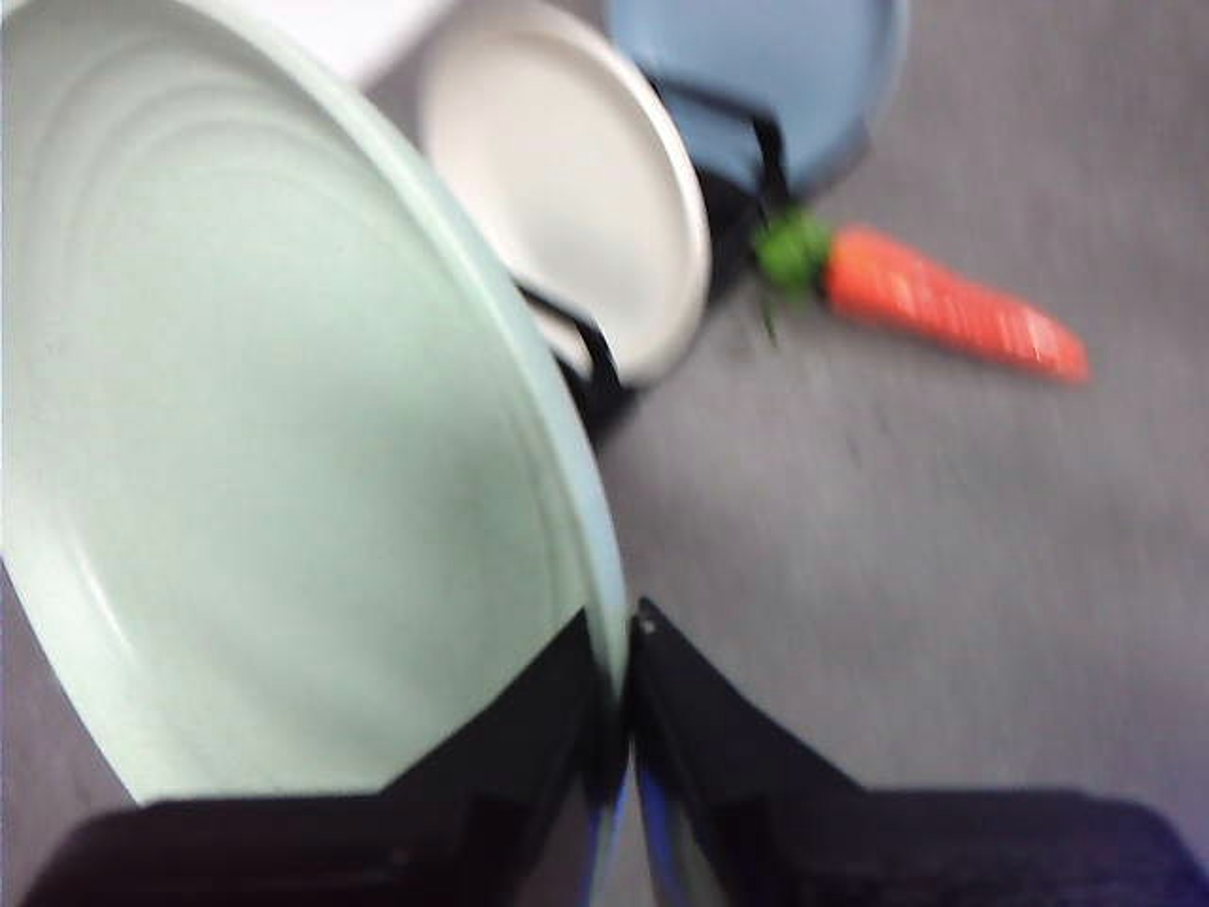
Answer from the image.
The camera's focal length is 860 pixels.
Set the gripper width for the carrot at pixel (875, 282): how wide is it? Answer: 4 cm
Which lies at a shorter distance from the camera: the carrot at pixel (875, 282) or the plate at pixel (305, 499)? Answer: the plate
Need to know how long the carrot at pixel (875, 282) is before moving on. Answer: 19 cm
